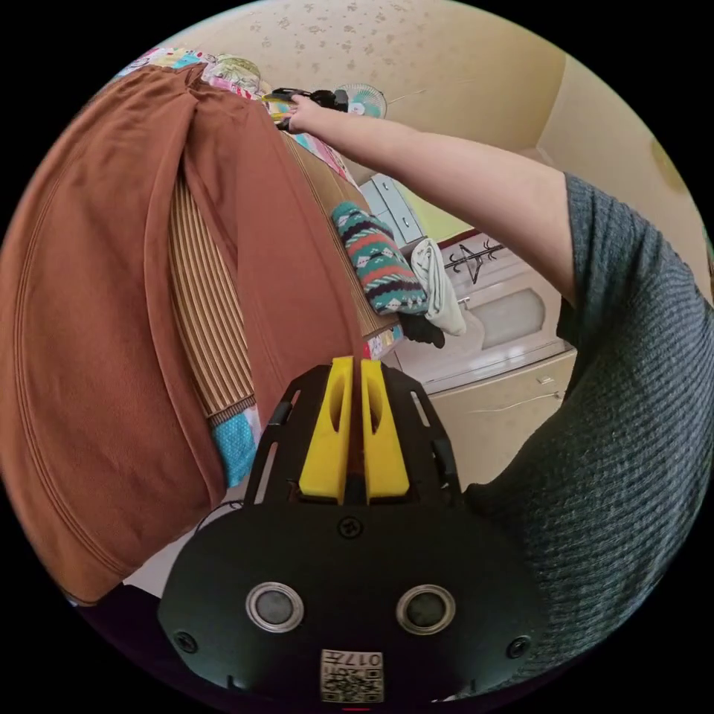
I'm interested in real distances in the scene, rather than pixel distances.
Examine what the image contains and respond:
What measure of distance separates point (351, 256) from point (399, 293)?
216 millimetres

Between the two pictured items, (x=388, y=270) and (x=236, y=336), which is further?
(x=388, y=270)

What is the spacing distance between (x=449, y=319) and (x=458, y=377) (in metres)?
2.37

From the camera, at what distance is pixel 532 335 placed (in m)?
2.35

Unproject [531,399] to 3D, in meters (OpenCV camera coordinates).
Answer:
(1.228, 0.253, 1.198)

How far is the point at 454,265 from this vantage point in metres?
2.43

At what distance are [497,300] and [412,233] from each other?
1.45 meters

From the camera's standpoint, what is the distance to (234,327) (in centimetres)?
24.0

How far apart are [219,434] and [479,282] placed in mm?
3079

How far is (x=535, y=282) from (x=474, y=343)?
1.27 metres

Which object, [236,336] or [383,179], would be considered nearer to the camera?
[236,336]

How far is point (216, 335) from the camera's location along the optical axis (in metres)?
0.22

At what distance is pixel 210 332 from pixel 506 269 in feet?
10.40

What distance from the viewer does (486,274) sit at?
7.726ft

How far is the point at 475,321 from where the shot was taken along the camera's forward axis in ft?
8.66

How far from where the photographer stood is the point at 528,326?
2.35 meters

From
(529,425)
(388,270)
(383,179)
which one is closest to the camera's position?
(388,270)

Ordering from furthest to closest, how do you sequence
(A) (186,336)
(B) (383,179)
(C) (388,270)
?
(B) (383,179)
(C) (388,270)
(A) (186,336)

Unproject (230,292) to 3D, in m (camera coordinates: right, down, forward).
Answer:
(-0.179, -0.098, 0.246)

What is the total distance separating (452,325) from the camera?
3.102 feet

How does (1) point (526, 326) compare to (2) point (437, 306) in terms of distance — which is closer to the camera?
(2) point (437, 306)

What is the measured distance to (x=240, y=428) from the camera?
0.21m

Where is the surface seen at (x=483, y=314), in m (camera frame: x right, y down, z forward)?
(1.693, -0.694, 2.564)
